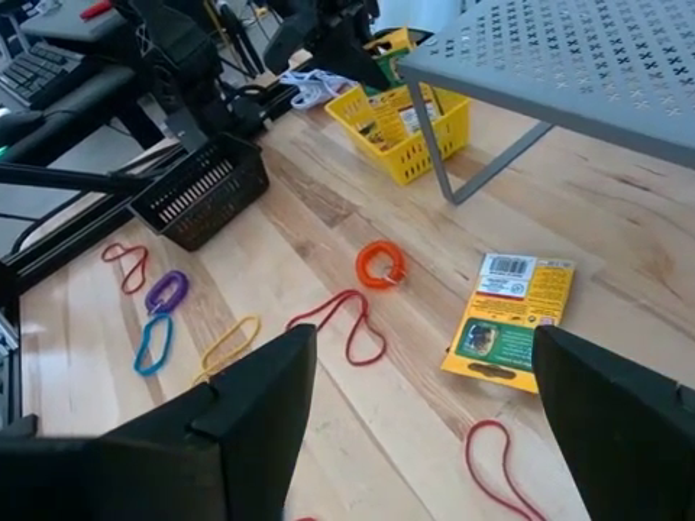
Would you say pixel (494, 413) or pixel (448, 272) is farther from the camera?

It's pixel (448, 272).

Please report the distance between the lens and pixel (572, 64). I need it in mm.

Maybe 269 millimetres.

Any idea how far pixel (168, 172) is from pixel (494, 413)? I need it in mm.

Close to 498 millimetres.

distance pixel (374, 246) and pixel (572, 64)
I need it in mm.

It comes to 237 millimetres.

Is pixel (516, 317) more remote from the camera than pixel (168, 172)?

no

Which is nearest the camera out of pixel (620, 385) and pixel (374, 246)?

The closer one is pixel (620, 385).

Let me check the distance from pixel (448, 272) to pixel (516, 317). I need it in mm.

That's roughly 83 millimetres.

